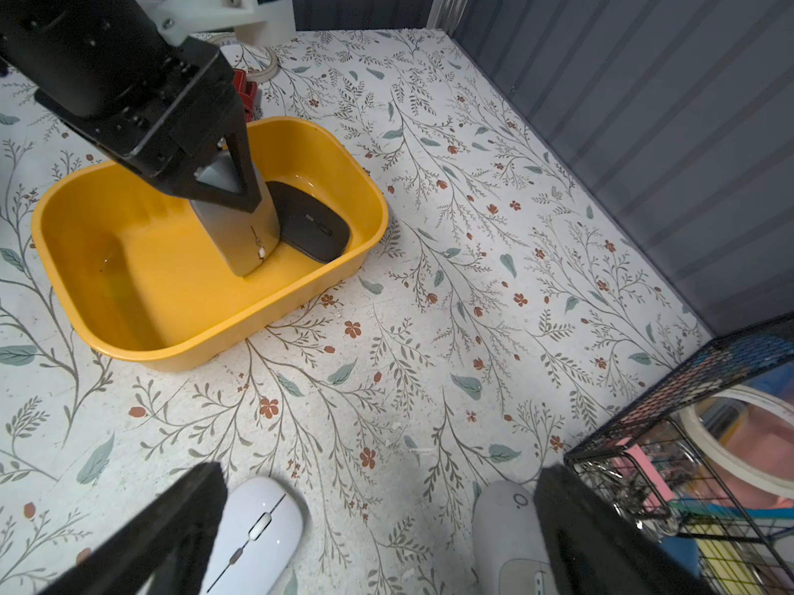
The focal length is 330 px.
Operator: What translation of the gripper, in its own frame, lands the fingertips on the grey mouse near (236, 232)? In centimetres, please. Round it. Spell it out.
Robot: Twelve centimetres left, one centimetre up, nineteen centimetres forward
